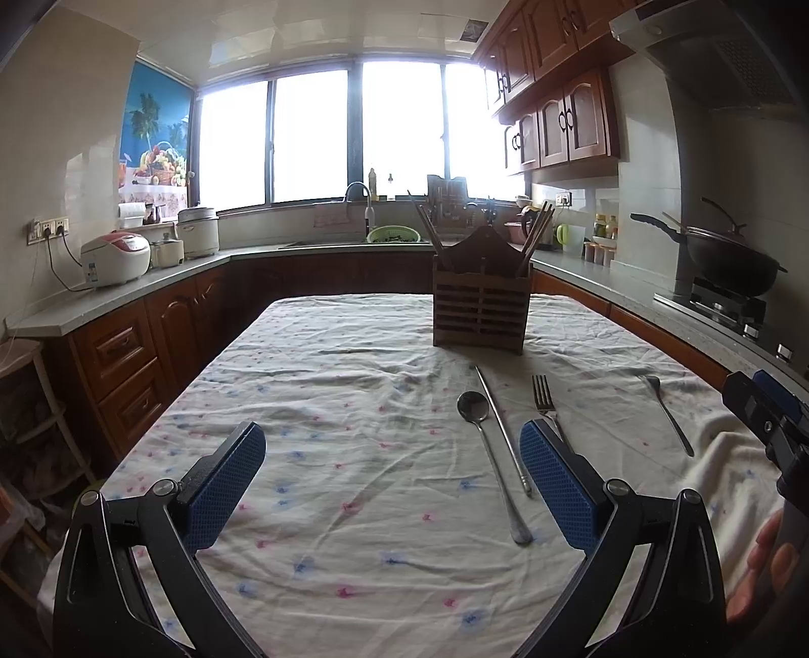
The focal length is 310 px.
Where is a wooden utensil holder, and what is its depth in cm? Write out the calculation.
Position in the image: (476, 309)
Edge pixels: (433, 302), (528, 309)
Apparent size = √((528 − 433)² + (309 − 302)²) = 95 px
True size ≈ 14.3 cm
Depth = focal length × true size / apparent size = 310 × 14.3 / 95 = 46.7 cm
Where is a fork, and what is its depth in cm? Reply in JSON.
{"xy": [543, 401], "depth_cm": 32.5}
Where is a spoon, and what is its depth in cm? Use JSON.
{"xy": [473, 407], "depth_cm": 30.8}
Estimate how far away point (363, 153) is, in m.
2.019
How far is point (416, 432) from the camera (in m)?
0.288
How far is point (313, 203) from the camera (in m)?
2.121
